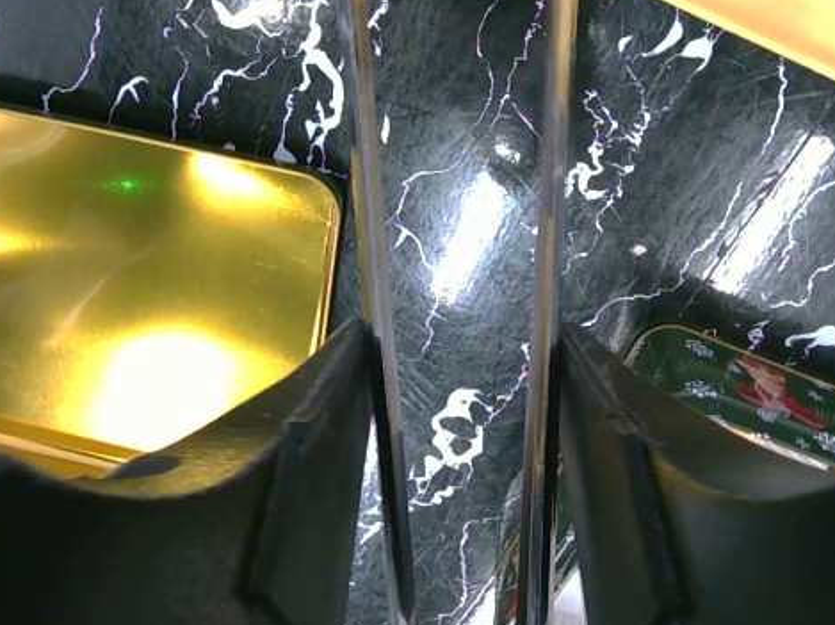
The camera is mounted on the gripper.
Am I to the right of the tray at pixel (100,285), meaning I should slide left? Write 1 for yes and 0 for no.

1

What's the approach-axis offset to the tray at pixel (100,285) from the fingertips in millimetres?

Around 86 millimetres forward.

